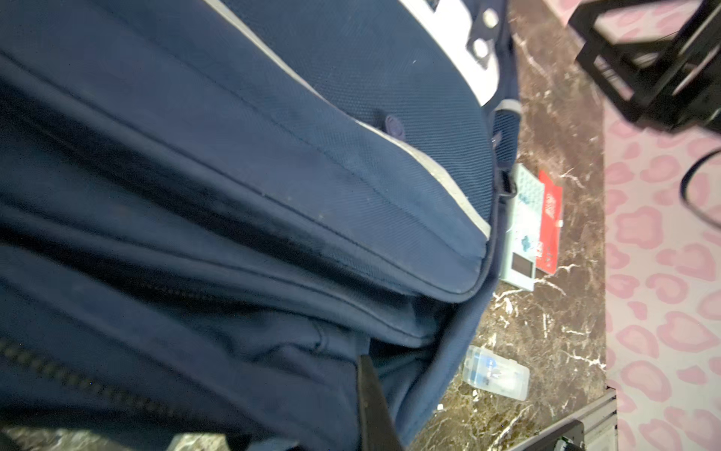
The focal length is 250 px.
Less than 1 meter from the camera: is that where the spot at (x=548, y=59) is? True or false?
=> True
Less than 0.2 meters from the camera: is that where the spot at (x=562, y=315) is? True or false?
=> False
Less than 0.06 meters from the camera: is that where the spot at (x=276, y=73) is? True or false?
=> False
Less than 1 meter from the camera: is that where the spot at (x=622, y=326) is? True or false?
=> True
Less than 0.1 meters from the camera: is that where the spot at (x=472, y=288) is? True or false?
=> False
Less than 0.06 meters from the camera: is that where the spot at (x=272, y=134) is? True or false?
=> False
